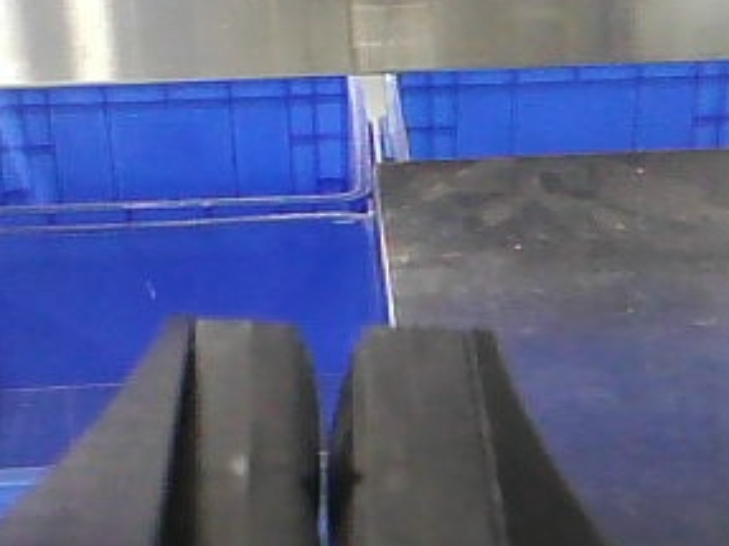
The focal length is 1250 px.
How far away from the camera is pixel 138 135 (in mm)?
1385

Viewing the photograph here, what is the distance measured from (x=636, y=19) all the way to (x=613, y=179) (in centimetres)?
7.4

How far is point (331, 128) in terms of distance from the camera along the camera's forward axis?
139.1 cm

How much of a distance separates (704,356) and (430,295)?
10.5cm

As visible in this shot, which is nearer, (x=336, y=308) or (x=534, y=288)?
(x=534, y=288)

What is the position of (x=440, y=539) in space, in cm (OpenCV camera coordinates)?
(0.5, 1.8, 8.8)

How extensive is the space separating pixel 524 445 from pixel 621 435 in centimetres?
33.6

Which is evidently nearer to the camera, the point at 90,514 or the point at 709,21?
the point at 90,514

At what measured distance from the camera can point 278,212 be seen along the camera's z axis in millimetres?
1092

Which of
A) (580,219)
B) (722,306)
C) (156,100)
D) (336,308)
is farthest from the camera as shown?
(156,100)

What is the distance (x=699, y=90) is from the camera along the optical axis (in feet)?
4.106

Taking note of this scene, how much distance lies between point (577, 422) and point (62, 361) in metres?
0.777

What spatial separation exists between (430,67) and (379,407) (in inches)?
19.29

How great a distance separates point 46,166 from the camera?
1400 mm

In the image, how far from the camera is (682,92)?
4.146ft

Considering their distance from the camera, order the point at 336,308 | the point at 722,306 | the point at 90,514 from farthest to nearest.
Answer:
1. the point at 336,308
2. the point at 722,306
3. the point at 90,514

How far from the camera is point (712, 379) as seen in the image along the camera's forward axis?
452mm

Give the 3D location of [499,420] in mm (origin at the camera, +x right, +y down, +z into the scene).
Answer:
(11, 12, 102)

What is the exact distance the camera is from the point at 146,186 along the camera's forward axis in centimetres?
141.7

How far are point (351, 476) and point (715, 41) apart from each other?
522 mm

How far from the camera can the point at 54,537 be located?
0.082 meters

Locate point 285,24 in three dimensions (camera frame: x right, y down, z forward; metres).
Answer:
(-0.036, -0.114, 0.566)

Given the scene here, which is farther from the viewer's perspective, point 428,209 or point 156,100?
point 156,100
